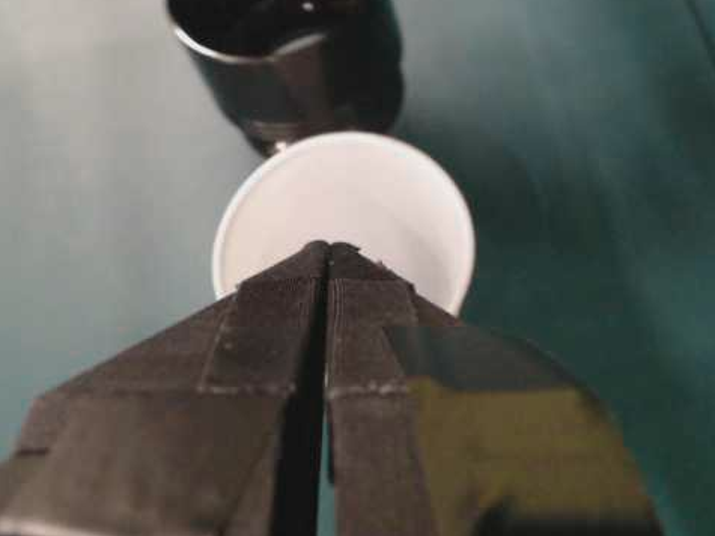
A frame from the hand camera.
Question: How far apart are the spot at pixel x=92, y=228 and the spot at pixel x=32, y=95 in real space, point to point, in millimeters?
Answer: approx 81 millimetres

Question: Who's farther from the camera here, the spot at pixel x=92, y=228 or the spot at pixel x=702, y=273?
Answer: the spot at pixel x=92, y=228

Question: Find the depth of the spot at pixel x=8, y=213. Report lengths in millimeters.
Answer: Looks like 400 millimetres.

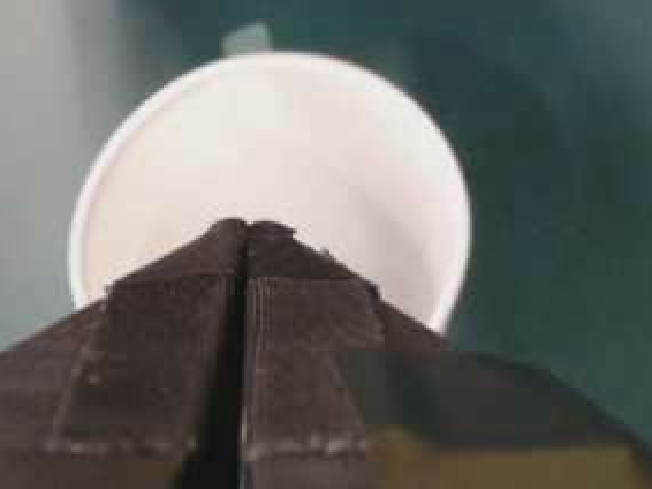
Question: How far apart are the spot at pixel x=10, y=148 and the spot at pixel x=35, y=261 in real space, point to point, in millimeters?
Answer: approx 36 millimetres

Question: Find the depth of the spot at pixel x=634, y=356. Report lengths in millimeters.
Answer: Looks like 330 millimetres.

